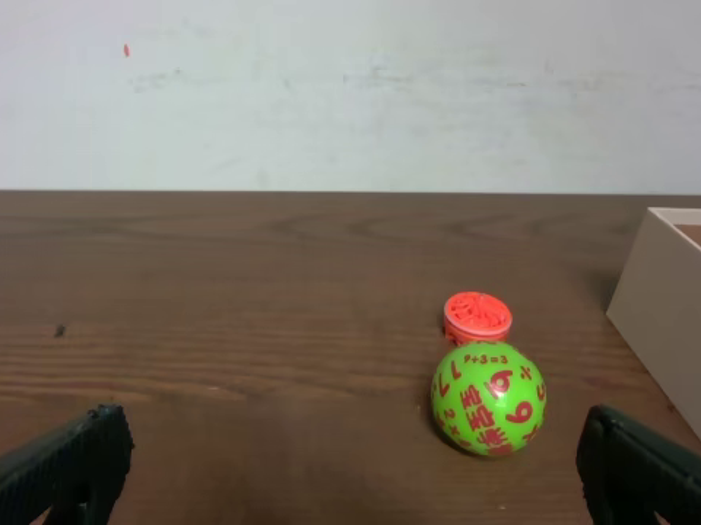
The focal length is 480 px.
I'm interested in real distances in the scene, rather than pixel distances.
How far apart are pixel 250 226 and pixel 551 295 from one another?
0.319 metres

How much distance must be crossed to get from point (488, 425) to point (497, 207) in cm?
38.8

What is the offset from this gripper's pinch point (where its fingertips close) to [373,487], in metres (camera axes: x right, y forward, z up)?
(0.014, 0.174, -0.095)

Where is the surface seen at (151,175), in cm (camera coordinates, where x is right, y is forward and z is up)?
(-25.2, 59.6, 11.0)

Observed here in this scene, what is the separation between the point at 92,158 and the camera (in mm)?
581

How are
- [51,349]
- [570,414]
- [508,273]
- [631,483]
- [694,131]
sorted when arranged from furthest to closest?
[694,131]
[508,273]
[51,349]
[570,414]
[631,483]

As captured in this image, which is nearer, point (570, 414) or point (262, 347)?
point (570, 414)

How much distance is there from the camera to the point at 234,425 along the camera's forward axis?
0.994 feet

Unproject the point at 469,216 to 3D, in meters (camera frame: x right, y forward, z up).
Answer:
(0.142, 0.568, 0.055)

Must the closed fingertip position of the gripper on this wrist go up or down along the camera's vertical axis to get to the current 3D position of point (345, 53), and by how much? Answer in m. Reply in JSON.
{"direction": "up", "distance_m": 0.269}

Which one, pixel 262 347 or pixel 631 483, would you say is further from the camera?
pixel 262 347

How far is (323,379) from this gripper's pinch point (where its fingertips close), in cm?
24.9

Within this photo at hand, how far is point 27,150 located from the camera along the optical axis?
0.572 metres

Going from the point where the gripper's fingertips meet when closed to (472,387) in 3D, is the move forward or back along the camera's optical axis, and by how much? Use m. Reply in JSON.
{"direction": "forward", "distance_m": 0.166}

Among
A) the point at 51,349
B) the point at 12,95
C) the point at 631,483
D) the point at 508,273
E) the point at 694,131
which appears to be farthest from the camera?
the point at 694,131

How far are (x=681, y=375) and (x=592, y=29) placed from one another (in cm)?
40.2

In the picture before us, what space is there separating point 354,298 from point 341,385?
10.5 centimetres

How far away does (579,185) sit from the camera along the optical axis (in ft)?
2.065

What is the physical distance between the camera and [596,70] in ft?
1.814

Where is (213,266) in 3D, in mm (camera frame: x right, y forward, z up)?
(-133, 461, -4)

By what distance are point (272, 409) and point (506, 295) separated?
0.781ft

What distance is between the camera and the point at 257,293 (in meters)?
0.425

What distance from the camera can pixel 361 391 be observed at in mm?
331

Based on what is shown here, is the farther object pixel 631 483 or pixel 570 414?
pixel 570 414

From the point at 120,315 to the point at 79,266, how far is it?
0.101m

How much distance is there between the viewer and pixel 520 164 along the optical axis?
24.00 inches

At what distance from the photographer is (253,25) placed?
51.3 centimetres
